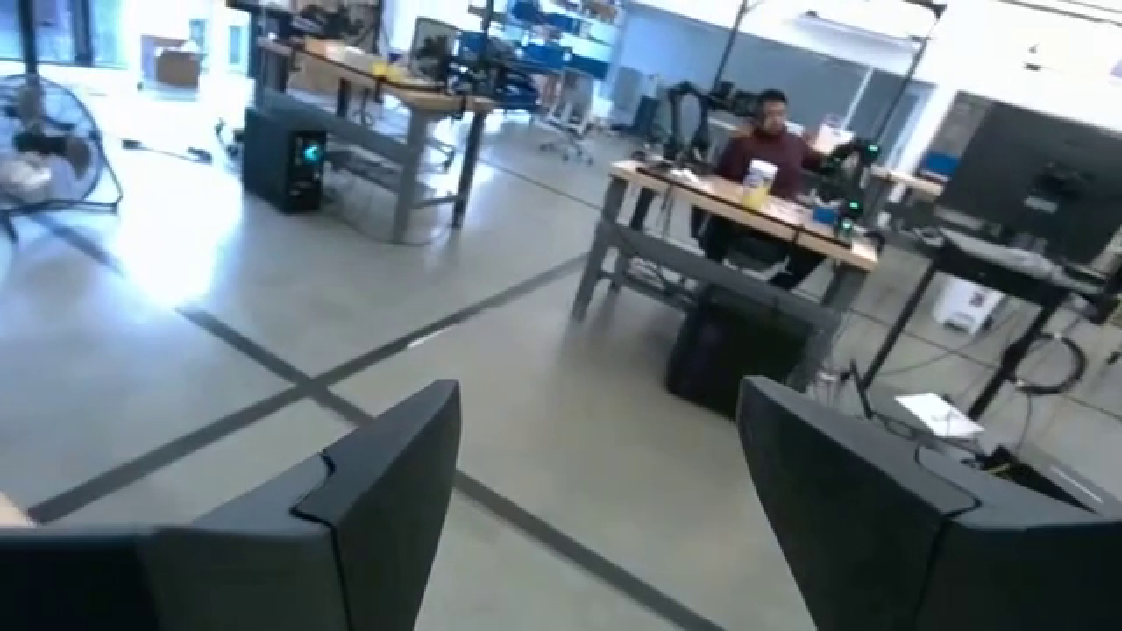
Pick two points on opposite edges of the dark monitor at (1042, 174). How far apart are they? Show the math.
Physical size: about 45.6 cm
Edges: (1021, 233), (1063, 120)
Size in pixels = sqrt((1063 - 1021)^2 + (233 - 120)^2) = 121 px
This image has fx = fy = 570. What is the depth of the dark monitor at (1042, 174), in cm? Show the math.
Depth = focal length * physical size / size in pixels = 570 * 45.6 / 121 = 214.8 cm
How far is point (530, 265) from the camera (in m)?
3.68
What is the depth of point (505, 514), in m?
1.81
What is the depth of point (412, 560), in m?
0.09
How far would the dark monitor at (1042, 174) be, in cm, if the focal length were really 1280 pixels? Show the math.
Depth = focal length * physical size / size in pixels = 1280 * 45.6 / 121 = 482.4 cm
